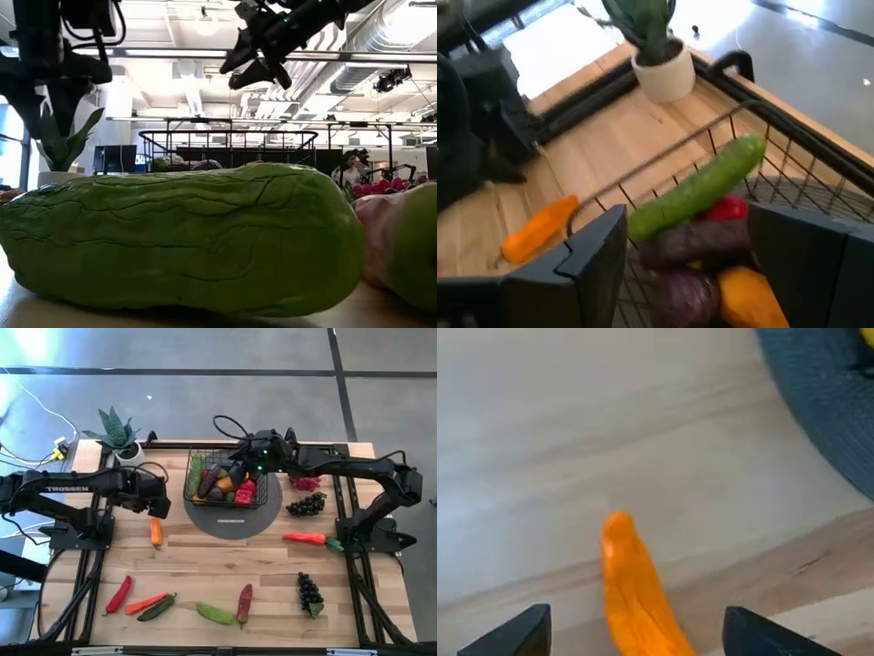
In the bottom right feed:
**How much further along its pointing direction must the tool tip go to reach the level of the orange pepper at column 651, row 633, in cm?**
I'd say 7.7 cm.

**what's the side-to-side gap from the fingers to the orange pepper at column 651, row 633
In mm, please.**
It's 11 mm to the right.

